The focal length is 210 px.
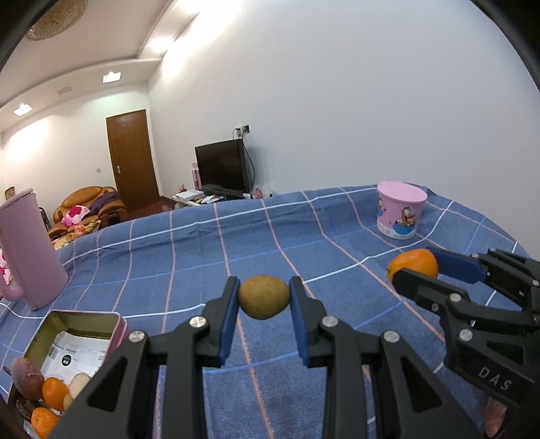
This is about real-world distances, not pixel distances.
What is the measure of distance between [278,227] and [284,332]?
21.1 centimetres

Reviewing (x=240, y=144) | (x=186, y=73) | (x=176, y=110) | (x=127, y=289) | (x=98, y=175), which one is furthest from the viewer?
(x=98, y=175)

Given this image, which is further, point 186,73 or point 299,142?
point 186,73

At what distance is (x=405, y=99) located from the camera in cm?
64.8

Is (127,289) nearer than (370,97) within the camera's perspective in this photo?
Yes

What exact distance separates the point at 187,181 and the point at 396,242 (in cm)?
292.9

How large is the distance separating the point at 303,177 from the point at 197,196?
46.15 inches

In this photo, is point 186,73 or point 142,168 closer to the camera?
point 186,73

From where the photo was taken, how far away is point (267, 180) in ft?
5.264

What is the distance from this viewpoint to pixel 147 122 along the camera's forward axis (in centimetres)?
337.2

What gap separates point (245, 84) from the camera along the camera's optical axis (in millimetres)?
1367

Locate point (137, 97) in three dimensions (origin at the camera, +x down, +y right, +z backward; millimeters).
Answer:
(-2749, -2619, -2993)

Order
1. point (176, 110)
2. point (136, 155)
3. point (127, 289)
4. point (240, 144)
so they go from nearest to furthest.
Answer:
point (127, 289) < point (240, 144) < point (176, 110) < point (136, 155)

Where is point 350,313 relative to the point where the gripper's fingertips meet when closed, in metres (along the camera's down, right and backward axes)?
(0.054, 0.093, -0.065)

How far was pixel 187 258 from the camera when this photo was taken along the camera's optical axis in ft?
1.072

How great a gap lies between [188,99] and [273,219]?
99.56 inches

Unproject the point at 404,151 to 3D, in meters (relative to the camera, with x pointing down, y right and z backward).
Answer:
(-0.380, 0.673, -0.768)

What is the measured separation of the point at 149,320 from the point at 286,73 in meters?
1.477

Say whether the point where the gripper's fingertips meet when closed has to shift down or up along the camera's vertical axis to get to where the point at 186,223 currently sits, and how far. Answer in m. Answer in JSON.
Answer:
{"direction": "up", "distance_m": 0.048}

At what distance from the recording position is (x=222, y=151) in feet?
5.407

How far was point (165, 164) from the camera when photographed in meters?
3.344

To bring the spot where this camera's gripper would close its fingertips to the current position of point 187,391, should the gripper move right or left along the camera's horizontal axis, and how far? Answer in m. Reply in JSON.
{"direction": "left", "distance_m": 0.022}

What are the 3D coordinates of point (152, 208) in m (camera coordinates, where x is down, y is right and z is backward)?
(-0.439, -2.213, -3.652)

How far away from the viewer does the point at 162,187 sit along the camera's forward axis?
3.904 m

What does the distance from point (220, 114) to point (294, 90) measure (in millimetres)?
904

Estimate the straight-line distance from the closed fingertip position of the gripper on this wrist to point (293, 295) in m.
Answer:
0.031

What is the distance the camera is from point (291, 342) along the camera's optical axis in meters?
0.176
